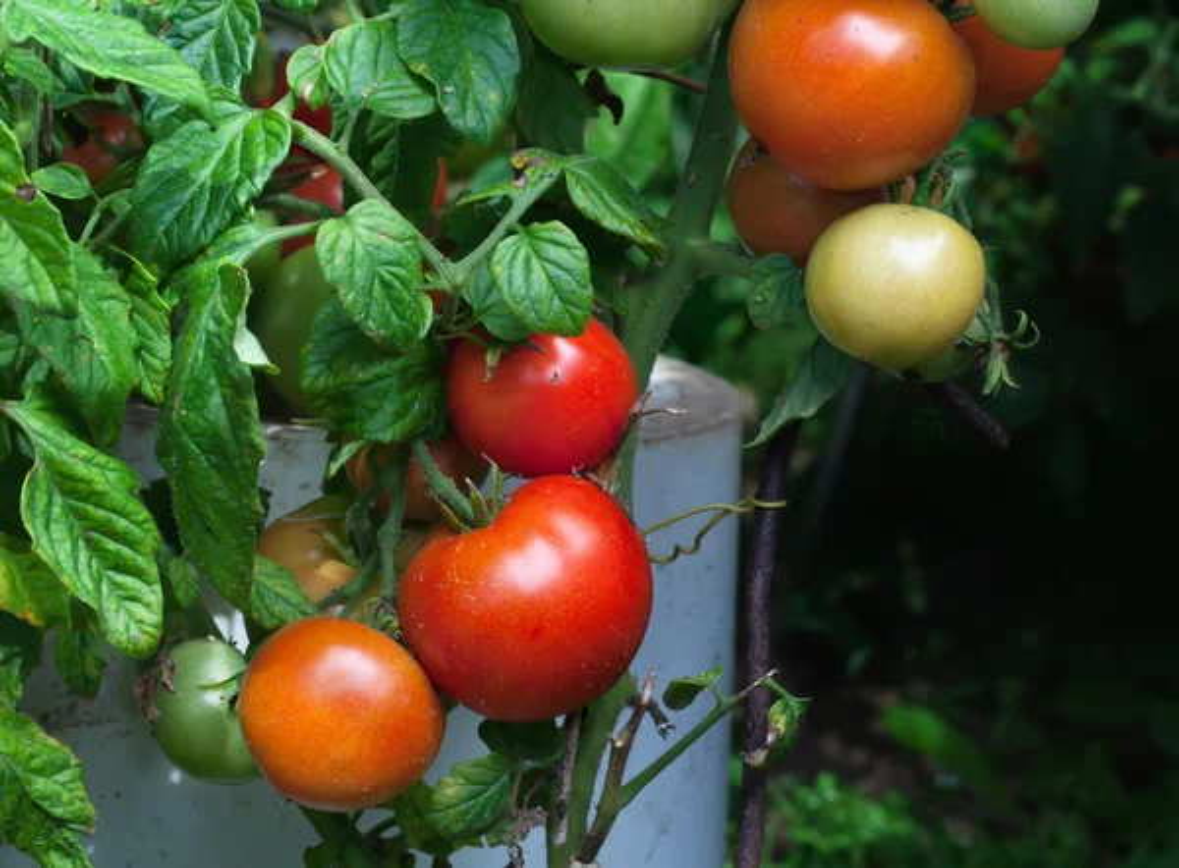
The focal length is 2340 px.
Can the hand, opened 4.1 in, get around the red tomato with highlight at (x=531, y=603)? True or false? True
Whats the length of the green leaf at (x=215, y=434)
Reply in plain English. close to 4 in
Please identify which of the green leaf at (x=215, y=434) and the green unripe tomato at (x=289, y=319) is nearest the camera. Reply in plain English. Closer: the green leaf
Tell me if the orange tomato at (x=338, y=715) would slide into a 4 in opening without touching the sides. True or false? True
